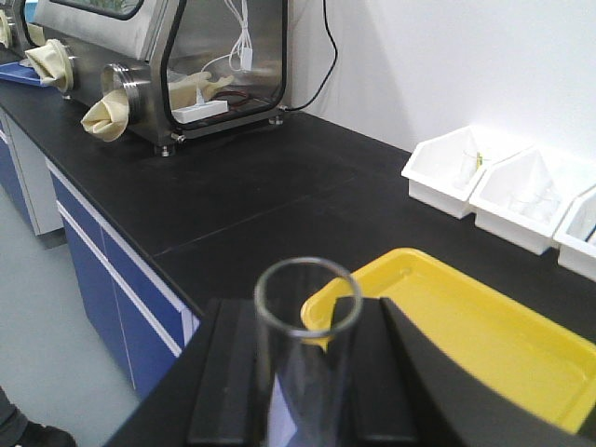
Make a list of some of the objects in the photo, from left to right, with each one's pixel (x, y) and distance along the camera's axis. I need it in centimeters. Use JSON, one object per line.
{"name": "blue tray", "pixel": [14, 72], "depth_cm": 167.3}
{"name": "metal glove box", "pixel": [141, 48], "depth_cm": 103.9}
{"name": "white power strip", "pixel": [196, 112], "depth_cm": 119.8}
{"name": "white plastic bin", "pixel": [442, 172], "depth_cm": 105.6}
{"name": "clear glass beaker", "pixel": [471, 159], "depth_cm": 107.6}
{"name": "white plastic bin", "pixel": [522, 199], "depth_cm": 98.8}
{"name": "yellow tray", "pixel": [548, 370], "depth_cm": 60.3}

